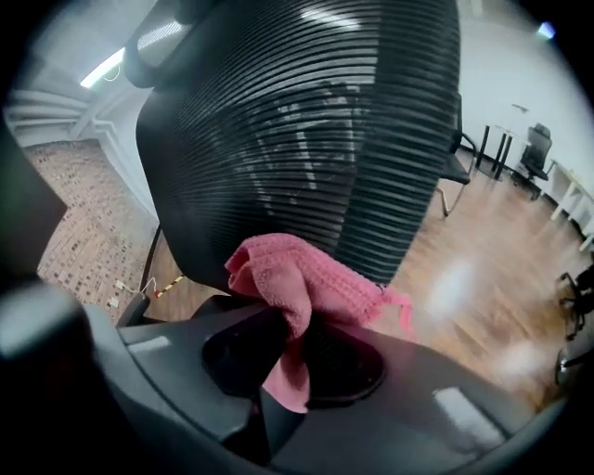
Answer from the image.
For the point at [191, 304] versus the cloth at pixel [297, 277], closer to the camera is the cloth at pixel [297, 277].
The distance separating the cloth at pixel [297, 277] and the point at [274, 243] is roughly 1.1 inches.
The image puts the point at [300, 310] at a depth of 3.2 inches.
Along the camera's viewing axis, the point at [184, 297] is 39.9 inches out.
